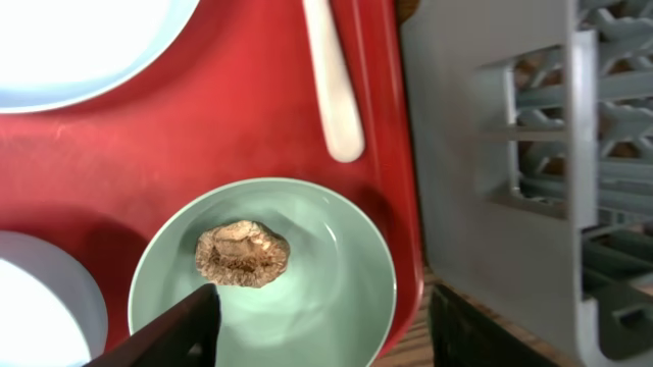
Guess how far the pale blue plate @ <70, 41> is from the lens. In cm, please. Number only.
15.4
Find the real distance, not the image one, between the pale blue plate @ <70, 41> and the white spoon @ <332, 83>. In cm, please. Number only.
12.6
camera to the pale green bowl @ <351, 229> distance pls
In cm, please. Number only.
17.4
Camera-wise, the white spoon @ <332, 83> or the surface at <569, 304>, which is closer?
surface at <569, 304>
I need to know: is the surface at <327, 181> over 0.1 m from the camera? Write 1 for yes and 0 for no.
1
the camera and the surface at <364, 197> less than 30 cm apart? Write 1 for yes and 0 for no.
1
